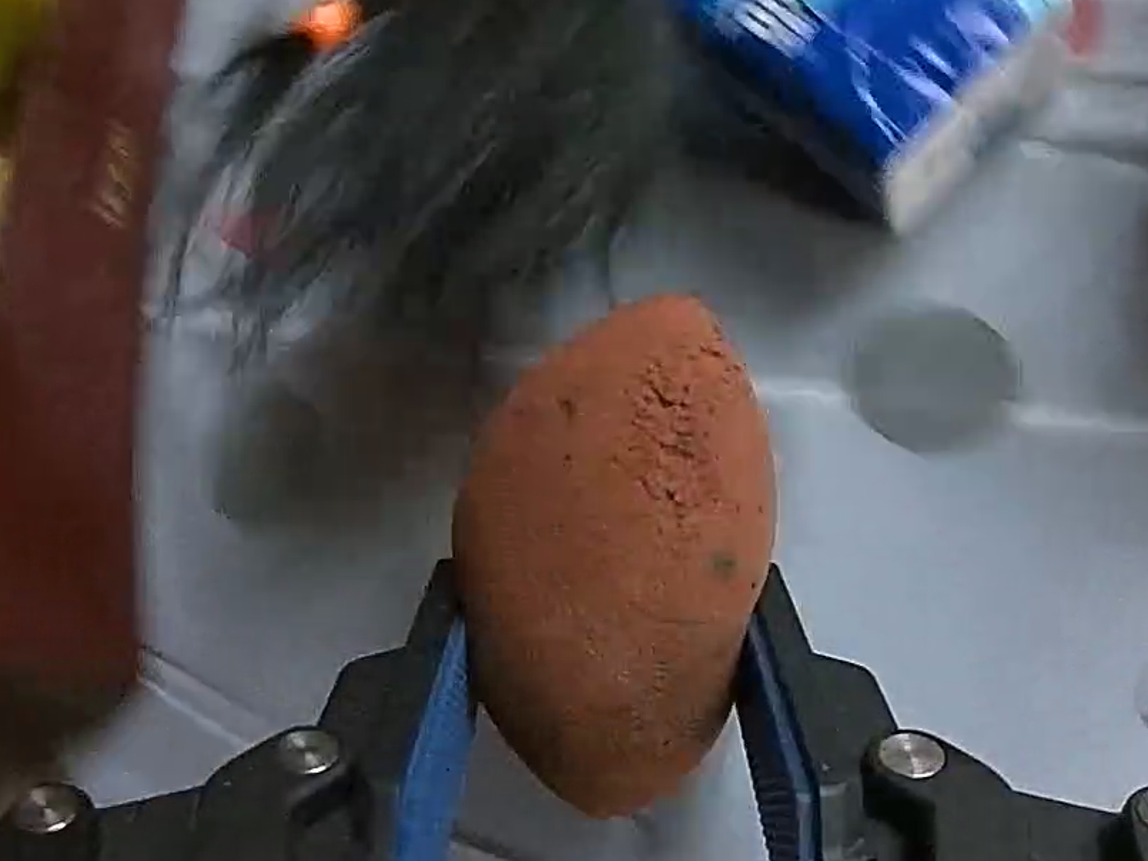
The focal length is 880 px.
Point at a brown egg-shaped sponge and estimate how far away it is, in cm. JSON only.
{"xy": [612, 528], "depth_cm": 9.8}
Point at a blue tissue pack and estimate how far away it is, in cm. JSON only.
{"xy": [866, 26], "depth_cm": 13.5}
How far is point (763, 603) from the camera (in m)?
0.104
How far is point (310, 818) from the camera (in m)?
0.070
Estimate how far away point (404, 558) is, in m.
0.160
